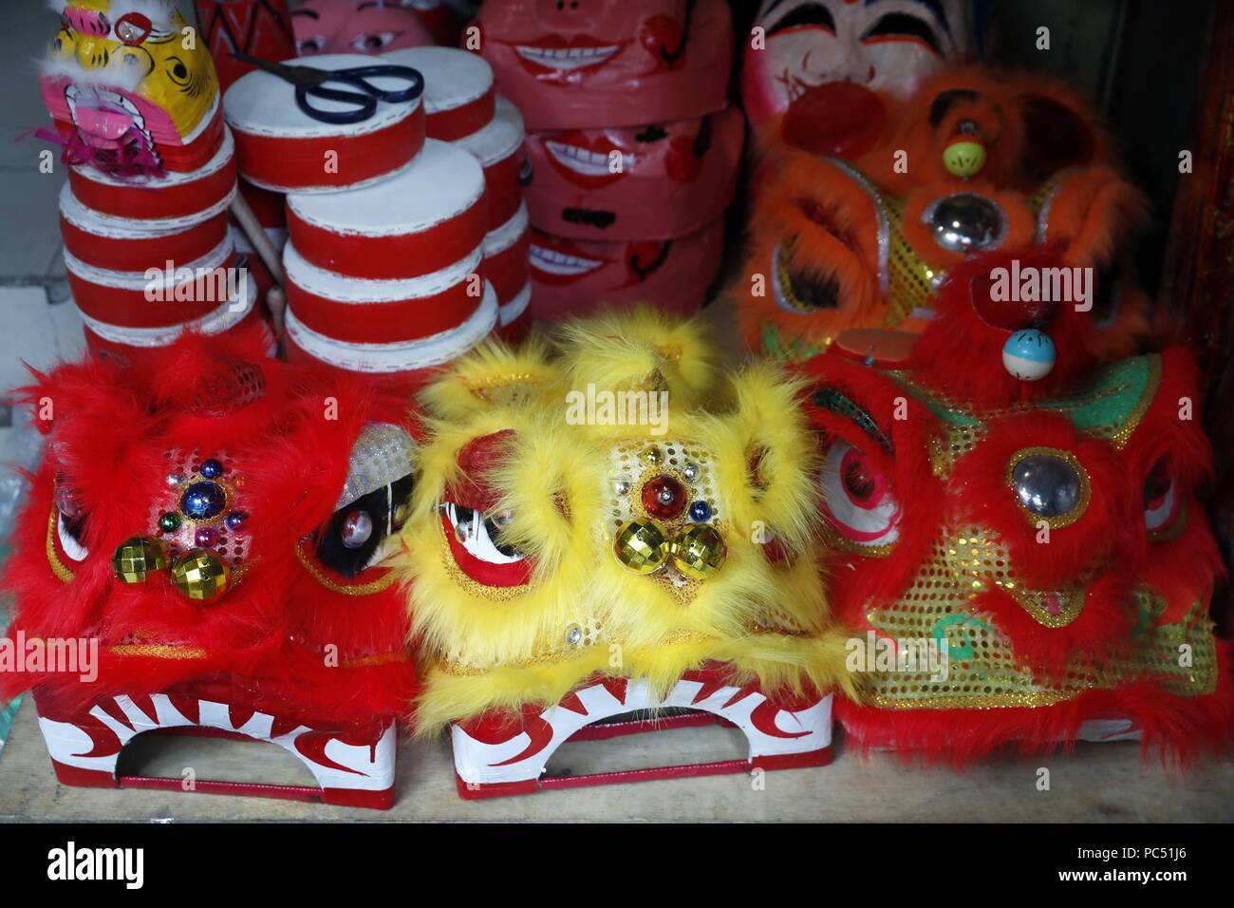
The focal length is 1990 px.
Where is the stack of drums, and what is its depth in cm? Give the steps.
Position in the image: (368, 227)
Edge pixels: (262, 72), (442, 364)
Span in pixels = √((442 − 262)² + (364 − 72)²) = 343 px
Actual span ≈ 30.6 cm
Depth = focal length × actual span ÷ span in pixels = 1990 × 30.6 ÷ 343 = 177.5 cm
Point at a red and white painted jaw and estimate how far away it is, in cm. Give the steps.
Position in the image: (599, 717)
Edge pixels: (455, 750), (828, 713)
Span in pixels = √((828 − 455)² + (750 − 713)²) = 375 px
Actual span ≈ 30.7 cm
Depth = focal length × actual span ÷ span in pixels = 1990 × 30.7 ÷ 375 = 162.9 cm
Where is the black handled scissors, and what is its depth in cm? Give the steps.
Position in the image: (348, 78)
Edge pixels: (233, 56), (420, 93)
Span in pixels = √((420 − 233)² + (93 − 56)²) = 191 px
Actual span ≈ 17.3 cm
Depth = focal length × actual span ÷ span in pixels = 1990 × 17.3 ÷ 191 = 180.2 cm
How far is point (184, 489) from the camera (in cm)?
153.5
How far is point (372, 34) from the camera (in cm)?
208.3
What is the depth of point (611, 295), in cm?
222.7
